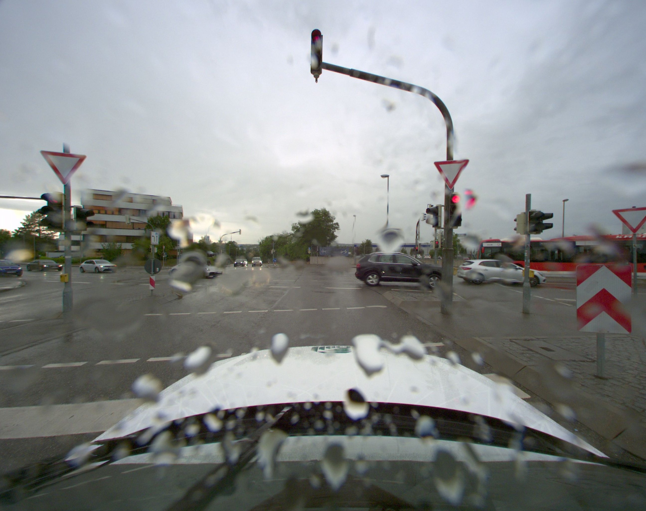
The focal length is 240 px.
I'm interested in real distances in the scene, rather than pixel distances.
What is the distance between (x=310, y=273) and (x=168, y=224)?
48.8 metres

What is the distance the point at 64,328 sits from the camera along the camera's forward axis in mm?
5308

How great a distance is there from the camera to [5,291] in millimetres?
11953

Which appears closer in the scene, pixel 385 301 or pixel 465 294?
pixel 385 301

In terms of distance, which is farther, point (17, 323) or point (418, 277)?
point (418, 277)

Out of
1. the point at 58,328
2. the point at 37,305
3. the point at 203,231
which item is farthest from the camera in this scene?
the point at 203,231

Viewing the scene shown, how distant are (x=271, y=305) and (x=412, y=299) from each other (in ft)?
14.4

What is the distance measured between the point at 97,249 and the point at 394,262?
226 feet

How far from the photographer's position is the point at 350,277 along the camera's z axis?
41.8 ft

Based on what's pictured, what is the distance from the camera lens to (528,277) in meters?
3.03

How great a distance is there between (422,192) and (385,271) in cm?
598

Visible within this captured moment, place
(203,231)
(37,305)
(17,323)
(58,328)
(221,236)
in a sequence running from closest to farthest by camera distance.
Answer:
(58,328) < (17,323) < (37,305) < (203,231) < (221,236)

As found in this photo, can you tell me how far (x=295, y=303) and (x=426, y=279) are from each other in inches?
267

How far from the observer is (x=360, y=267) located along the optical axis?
12356 mm

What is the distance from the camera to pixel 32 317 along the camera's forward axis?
6.56m

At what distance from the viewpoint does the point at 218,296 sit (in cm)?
956

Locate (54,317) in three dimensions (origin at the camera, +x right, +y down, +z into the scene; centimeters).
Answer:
(-721, 166, 638)

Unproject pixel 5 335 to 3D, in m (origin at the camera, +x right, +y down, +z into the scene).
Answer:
(-6.53, 1.63, 4.90)

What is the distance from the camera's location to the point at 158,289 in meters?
8.96

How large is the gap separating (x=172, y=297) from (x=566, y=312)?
1265 cm

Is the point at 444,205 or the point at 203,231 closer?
the point at 444,205

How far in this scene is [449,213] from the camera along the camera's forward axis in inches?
241

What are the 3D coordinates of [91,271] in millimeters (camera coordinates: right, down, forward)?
(-25739, 1868, 26332)
